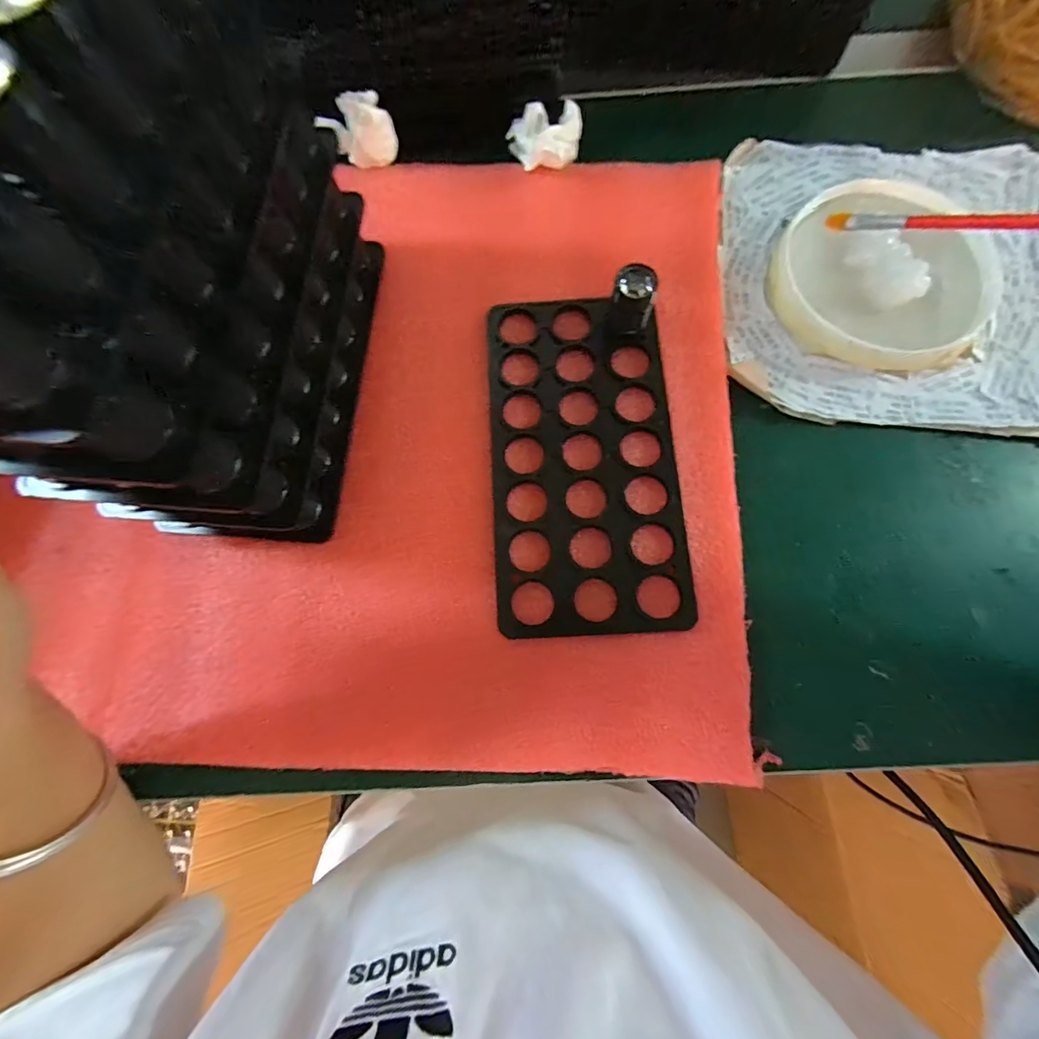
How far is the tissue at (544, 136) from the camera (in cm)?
29.6
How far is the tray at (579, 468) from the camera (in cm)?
25.0
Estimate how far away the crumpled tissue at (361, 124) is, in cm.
29.0
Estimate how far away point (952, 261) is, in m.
0.261
